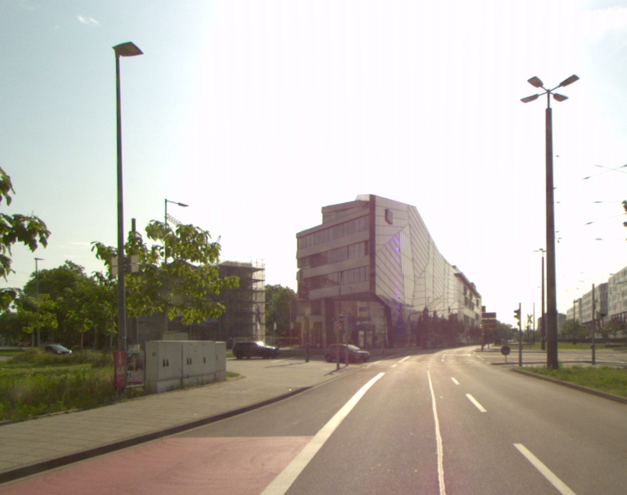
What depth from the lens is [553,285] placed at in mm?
17955

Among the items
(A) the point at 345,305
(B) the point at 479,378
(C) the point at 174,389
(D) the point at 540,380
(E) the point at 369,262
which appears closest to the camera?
(C) the point at 174,389

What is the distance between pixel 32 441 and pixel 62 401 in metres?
3.42

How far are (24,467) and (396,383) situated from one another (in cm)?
1237

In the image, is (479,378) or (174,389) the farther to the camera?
(479,378)

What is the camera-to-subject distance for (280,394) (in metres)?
13.6

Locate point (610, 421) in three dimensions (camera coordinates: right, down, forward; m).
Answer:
(5.31, 3.02, 6.96)

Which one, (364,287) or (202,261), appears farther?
(364,287)

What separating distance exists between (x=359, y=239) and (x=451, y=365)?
42.1 m

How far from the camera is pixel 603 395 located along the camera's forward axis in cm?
942

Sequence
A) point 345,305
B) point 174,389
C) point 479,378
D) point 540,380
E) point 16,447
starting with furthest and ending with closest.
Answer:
point 345,305 → point 479,378 → point 540,380 → point 174,389 → point 16,447

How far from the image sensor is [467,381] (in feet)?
52.3

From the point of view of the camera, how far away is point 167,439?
800cm

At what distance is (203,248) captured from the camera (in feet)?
58.7

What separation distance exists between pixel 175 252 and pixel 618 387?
15.9 m

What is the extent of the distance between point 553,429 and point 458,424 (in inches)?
67.3

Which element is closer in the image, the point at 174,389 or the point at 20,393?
the point at 20,393

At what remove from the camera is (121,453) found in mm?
7131

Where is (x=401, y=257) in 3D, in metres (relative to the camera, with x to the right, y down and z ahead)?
(15.33, 1.67, 77.10)

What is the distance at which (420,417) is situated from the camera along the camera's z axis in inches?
355

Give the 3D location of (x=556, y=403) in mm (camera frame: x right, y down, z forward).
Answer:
(5693, 3549, 9394)

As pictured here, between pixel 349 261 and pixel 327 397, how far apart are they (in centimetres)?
5723

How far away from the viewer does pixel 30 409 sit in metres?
10.8
